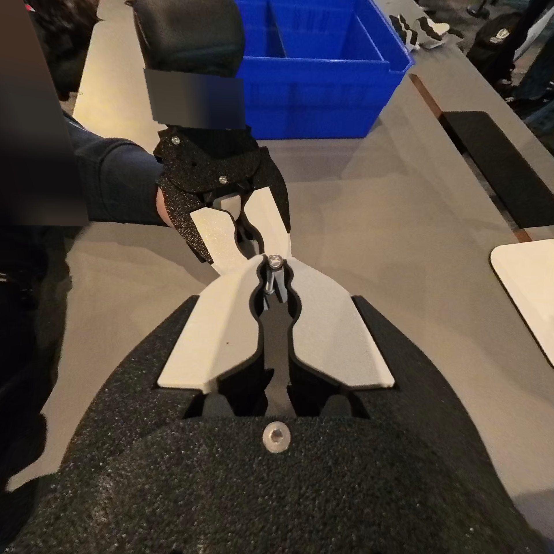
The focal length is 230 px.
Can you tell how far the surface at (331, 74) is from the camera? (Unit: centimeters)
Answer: 27.1 cm
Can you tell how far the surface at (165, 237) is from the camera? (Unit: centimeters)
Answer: 26.5 cm
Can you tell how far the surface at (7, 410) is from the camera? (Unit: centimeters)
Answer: 17.2 cm
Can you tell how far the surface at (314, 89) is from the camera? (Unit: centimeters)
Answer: 28.5 cm
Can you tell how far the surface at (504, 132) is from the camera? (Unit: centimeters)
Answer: 41.7 cm
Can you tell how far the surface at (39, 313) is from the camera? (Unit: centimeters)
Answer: 21.9 cm
